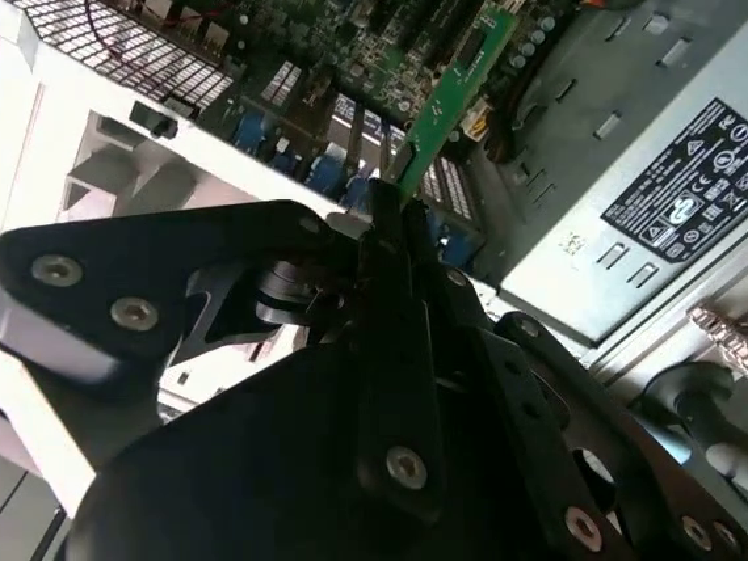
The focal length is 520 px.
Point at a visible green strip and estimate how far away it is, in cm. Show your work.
Location: (458, 88)
Edges: (399, 186), (503, 11)
Span in pixels = √((503 - 399)² + (186 - 11)²) = 204 px
Physical span ≈ 6.0 cm
Depth = focal length · physical span / span in pixels = 520 · 6.0 / 204 = 15.3 cm
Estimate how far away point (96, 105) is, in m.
0.21
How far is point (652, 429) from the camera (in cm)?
50.6
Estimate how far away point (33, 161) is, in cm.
41.3
